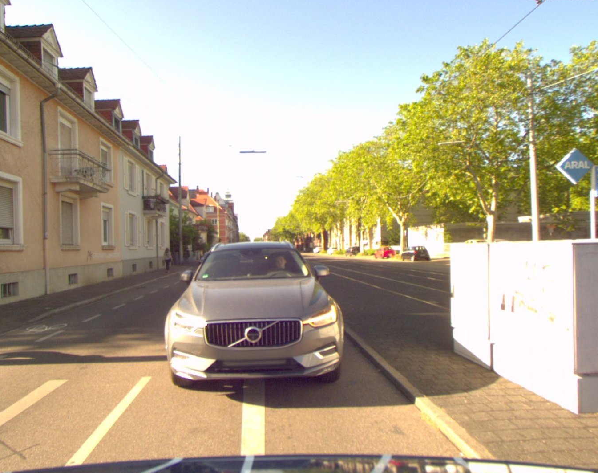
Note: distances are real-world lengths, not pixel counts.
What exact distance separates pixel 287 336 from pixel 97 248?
1666cm

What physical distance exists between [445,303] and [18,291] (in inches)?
481

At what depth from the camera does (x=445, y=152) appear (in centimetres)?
3011

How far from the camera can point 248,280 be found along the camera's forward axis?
23.3ft

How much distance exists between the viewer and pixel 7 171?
11.1 meters

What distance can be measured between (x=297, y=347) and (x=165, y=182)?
3139cm

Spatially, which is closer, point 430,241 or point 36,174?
point 36,174

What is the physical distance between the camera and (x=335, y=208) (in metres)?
73.4

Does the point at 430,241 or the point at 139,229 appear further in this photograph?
the point at 430,241

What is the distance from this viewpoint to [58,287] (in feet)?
45.1

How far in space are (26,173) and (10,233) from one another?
6.48 ft

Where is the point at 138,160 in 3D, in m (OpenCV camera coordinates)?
(-10.20, -4.75, 24.53)

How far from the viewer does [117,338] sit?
24.7 ft

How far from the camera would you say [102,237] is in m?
18.3

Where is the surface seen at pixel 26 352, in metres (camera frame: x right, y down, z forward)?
(-4.84, 2.04, 6.53)

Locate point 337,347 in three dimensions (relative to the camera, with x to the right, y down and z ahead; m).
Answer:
(0.34, 1.08, 3.98)

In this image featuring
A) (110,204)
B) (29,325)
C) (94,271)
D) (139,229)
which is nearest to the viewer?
(29,325)

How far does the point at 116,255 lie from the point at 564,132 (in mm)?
29833

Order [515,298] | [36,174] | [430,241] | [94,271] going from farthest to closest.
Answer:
[430,241] → [94,271] → [36,174] → [515,298]

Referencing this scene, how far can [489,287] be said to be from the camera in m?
4.64

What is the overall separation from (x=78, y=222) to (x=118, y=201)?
5.18 meters

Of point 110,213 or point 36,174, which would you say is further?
point 110,213

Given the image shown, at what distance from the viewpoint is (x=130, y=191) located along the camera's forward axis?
77.3 feet
